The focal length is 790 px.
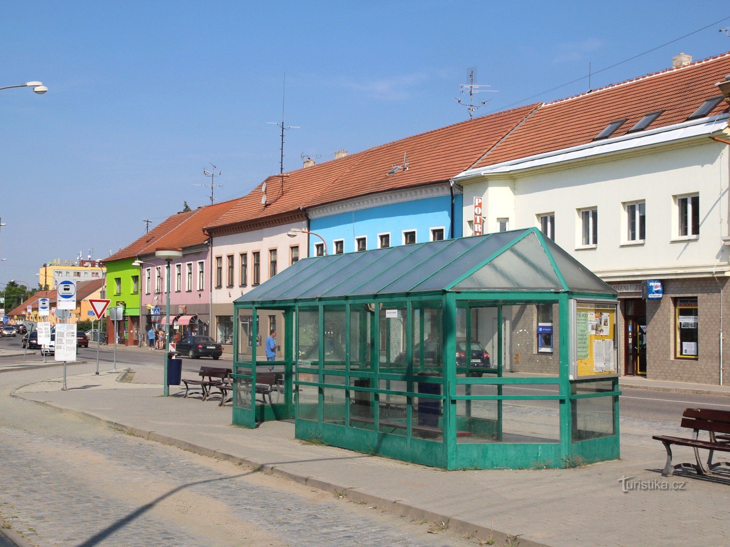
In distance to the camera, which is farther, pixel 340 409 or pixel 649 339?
pixel 649 339

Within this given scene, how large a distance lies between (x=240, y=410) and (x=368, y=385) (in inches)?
164

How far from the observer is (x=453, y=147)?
36447 mm

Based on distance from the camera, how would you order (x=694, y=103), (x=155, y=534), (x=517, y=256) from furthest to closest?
1. (x=694, y=103)
2. (x=517, y=256)
3. (x=155, y=534)

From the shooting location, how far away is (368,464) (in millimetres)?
10401

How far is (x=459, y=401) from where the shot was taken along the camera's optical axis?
10.1 meters

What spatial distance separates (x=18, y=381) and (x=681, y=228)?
920 inches

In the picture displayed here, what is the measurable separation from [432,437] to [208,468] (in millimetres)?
3059

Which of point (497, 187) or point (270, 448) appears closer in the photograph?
point (270, 448)

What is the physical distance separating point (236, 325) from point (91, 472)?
534cm

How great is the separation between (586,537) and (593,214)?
24017 millimetres

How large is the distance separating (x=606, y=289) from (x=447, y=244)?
7.73 feet

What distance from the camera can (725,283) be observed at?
82.6ft

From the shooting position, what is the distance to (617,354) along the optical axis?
35.2ft

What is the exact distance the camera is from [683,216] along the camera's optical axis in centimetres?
2652

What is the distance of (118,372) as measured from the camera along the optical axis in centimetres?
3190

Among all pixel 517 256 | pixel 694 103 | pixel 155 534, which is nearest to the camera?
pixel 155 534

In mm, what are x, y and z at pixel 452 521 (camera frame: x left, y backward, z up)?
(-803, -7323, -2283)

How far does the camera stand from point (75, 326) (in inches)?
914

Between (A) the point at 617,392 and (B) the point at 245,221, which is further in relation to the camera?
(B) the point at 245,221

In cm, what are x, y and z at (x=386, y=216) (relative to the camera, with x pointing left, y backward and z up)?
(-100, -3705, 266)

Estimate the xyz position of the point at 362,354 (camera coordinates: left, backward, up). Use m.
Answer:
(0.03, -11.72, -1.19)

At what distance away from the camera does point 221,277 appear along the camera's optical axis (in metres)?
53.3
